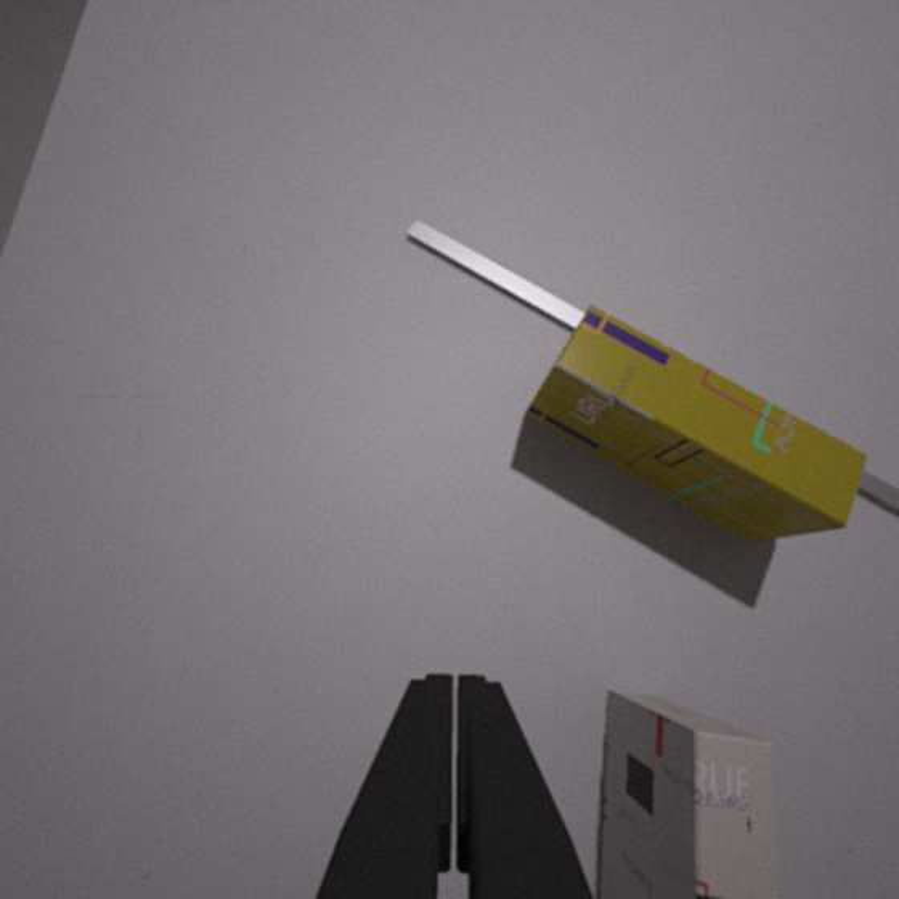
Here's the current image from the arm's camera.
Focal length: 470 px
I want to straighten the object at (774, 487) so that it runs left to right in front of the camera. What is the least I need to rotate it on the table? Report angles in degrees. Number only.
31
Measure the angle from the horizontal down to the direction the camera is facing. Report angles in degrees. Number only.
72
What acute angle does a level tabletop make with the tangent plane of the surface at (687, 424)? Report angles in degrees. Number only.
1
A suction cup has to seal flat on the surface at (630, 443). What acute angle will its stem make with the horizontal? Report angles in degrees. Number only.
0
